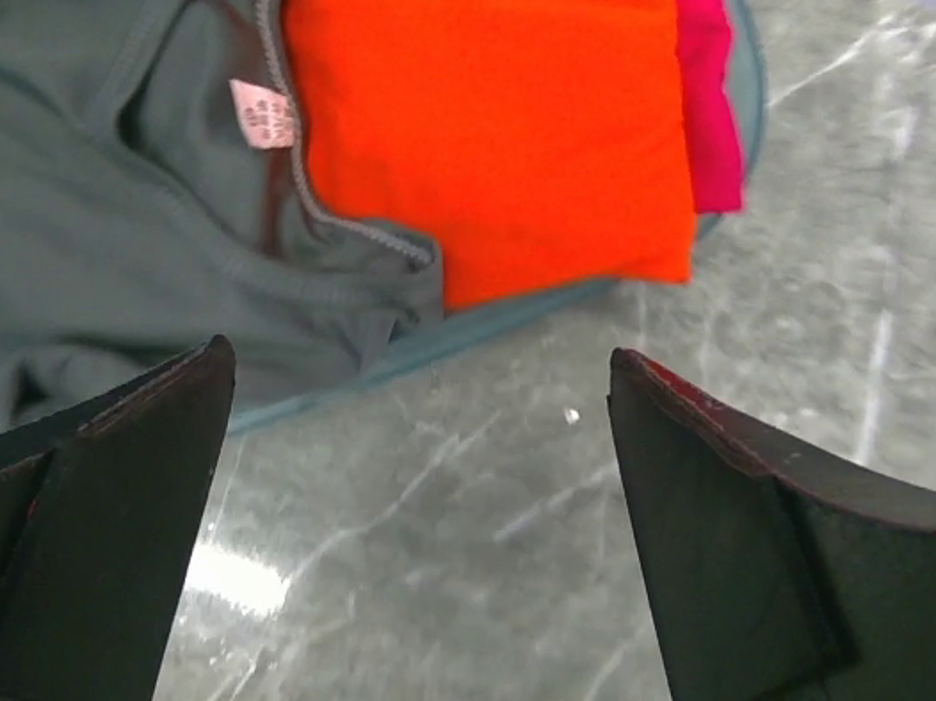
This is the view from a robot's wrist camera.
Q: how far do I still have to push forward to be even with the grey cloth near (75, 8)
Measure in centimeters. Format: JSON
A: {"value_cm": 14.9}
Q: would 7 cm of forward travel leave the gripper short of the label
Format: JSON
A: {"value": true}
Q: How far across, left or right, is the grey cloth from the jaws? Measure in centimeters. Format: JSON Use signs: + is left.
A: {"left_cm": 12.9}
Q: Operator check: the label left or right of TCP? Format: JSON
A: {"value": "left"}
